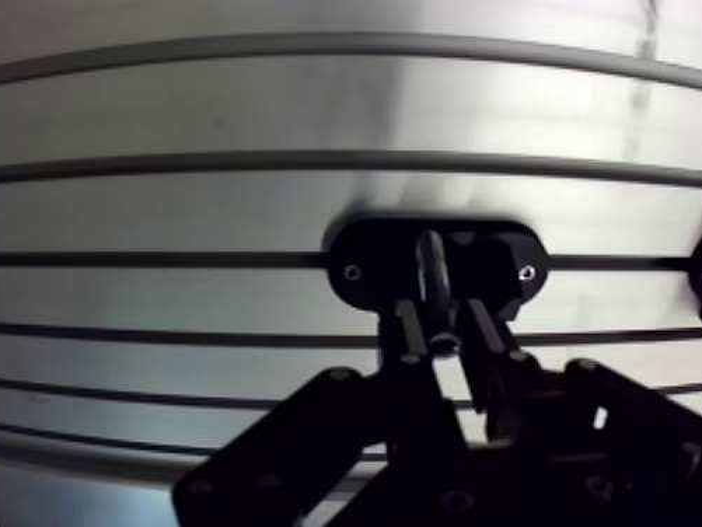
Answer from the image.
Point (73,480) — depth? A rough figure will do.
34 cm
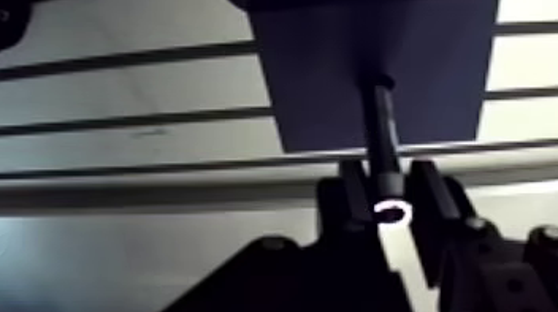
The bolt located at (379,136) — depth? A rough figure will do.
18 cm
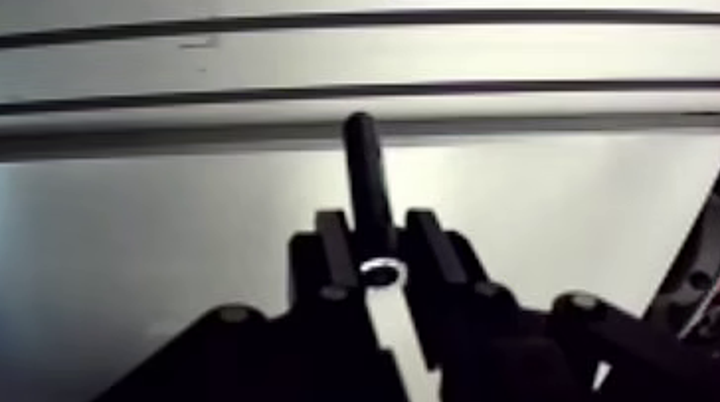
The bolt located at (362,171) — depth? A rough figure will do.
18 cm
